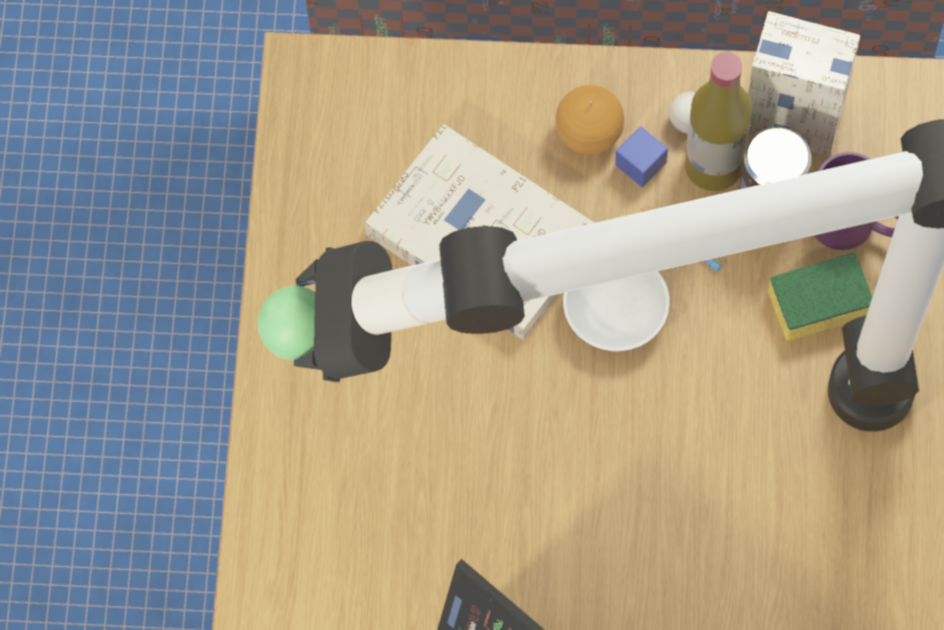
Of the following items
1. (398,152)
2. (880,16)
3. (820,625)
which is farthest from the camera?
(880,16)

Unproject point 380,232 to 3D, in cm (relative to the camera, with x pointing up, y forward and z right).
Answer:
(8.3, 306.5, -9.3)

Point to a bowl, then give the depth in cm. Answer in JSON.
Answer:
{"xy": [619, 311], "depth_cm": 305.7}

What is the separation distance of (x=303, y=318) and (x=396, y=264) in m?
0.42

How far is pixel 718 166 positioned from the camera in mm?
3050

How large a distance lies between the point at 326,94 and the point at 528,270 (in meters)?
0.70

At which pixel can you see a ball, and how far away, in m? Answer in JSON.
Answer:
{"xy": [288, 322], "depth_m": 2.677}

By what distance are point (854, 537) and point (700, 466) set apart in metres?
0.17

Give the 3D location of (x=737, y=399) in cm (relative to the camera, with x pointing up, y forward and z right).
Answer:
(-8.4, 302.5, 26.5)

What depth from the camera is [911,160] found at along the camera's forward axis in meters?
2.51

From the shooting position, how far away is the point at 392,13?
3720 millimetres

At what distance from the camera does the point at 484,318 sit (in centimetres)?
251.9

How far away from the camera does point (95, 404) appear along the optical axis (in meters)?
3.84

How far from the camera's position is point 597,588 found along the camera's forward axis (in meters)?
2.96

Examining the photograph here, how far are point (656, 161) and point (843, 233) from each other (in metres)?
0.20

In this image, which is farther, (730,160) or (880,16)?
(880,16)

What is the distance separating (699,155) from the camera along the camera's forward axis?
3039mm

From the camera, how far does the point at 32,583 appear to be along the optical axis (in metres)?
3.75

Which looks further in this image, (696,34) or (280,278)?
(696,34)
